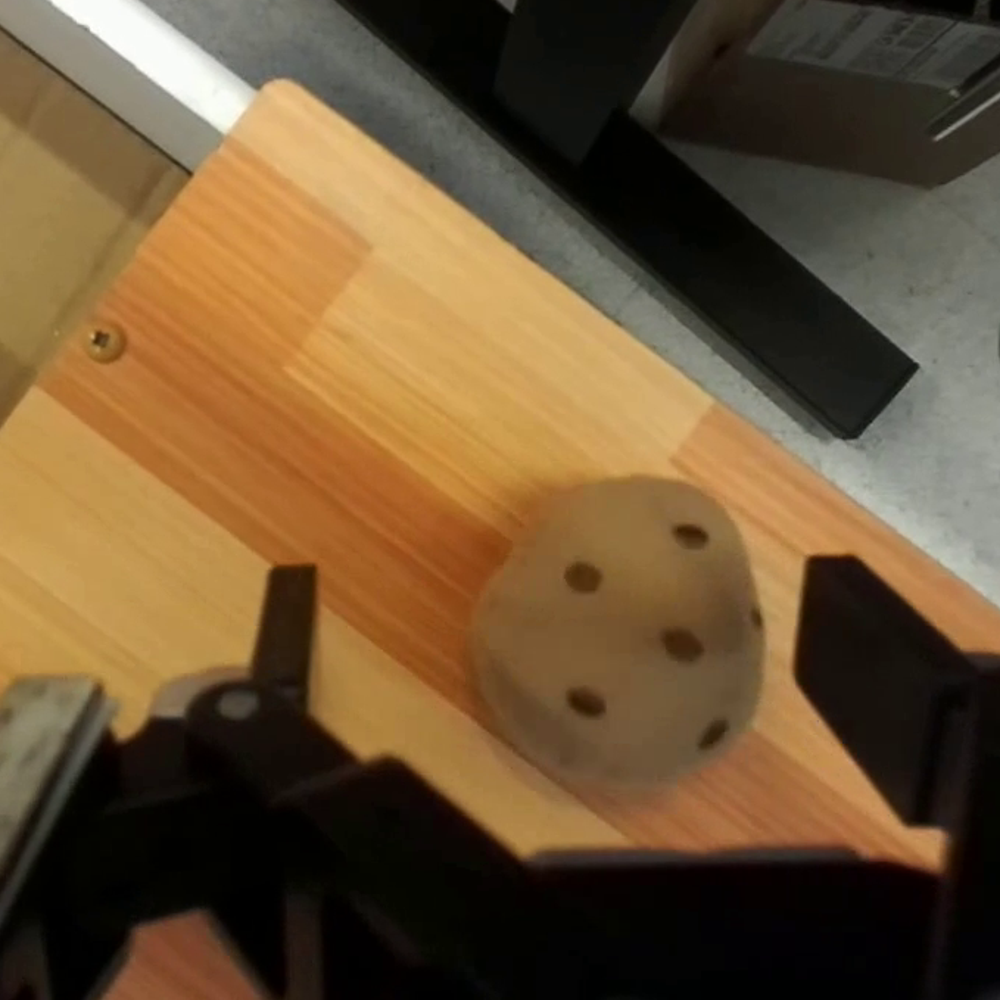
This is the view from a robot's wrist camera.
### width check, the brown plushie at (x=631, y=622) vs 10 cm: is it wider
No

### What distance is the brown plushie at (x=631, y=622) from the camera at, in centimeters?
Somewhere near 20 cm.

